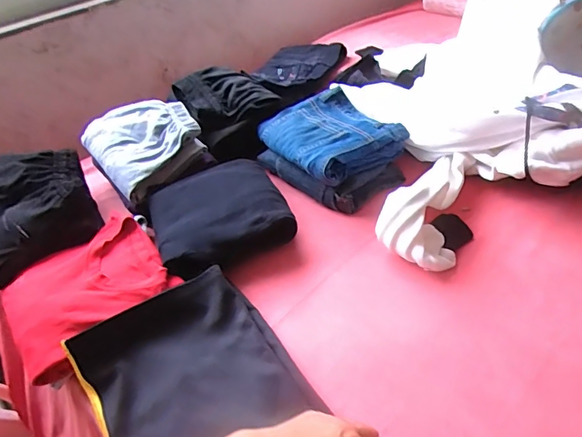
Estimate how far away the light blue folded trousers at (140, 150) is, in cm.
86.2
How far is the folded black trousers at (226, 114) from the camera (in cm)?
96.6
